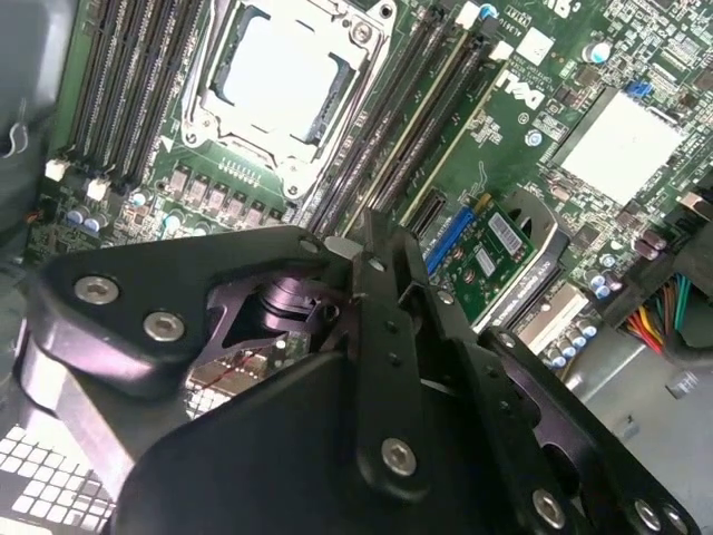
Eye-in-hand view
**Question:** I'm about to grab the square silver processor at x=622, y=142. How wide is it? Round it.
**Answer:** It measures about 2 inches.

